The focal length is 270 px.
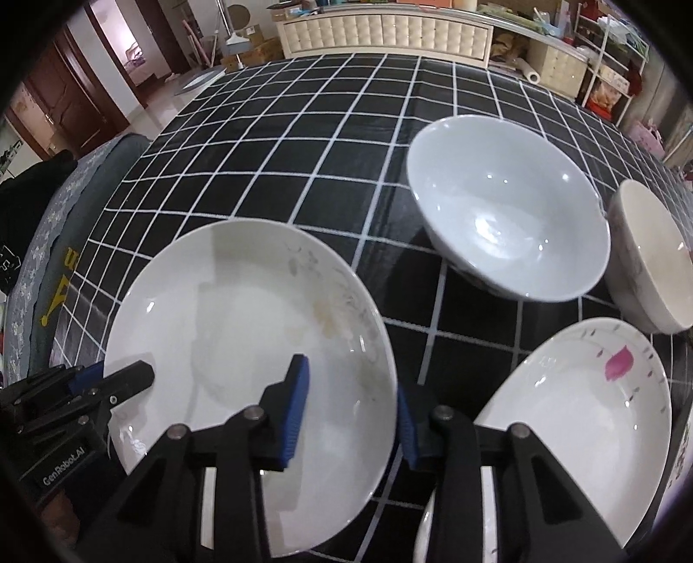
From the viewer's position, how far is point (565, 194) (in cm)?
10.8

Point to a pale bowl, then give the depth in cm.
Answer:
(511,217), 13.5 cm

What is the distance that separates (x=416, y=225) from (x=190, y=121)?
35.7cm

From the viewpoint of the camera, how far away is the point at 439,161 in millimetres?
122

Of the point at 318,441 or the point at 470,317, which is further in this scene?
the point at 470,317

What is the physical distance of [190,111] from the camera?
0.288 metres

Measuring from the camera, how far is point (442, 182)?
126mm

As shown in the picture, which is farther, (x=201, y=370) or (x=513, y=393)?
(x=201, y=370)

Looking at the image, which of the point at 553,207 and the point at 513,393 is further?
the point at 553,207

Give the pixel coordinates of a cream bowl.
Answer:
[654, 256]

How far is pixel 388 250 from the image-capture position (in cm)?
15.4

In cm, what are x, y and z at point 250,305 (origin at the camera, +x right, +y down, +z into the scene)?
(-5.3, 0.6, 14.1)

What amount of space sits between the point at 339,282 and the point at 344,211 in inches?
2.79

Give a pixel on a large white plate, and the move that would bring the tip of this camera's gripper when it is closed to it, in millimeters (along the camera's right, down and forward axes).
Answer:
(243, 329), offset (-59, -17, 9)

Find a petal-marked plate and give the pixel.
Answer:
[576,412]

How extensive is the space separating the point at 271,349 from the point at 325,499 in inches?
3.17

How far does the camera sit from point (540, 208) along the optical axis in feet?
0.409

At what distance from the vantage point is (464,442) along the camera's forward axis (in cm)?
6.2

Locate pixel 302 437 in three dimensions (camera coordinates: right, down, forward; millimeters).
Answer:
(-21, 69, 113)

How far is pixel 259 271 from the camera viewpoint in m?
0.140

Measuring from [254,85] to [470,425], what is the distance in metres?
0.445
